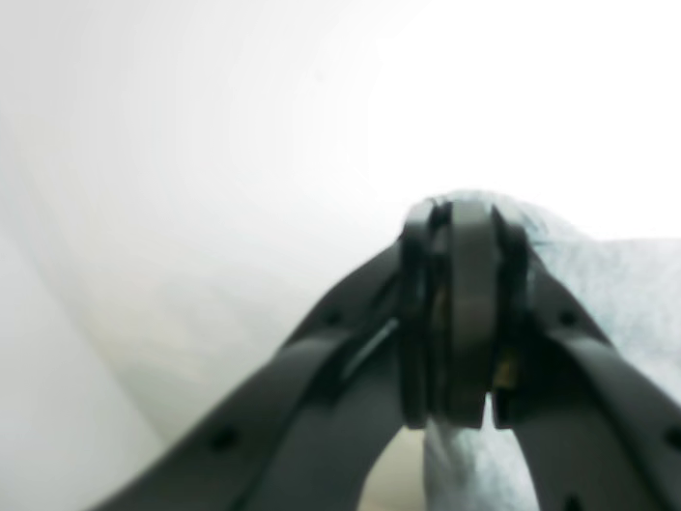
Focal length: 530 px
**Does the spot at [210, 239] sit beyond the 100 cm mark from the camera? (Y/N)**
N

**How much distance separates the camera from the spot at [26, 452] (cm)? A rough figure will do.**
59 cm

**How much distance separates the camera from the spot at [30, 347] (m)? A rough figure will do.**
0.62 m

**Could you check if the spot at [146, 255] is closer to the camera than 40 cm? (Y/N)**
N

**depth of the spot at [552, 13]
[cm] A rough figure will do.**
46 cm

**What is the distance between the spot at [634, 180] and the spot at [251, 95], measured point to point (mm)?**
396 mm

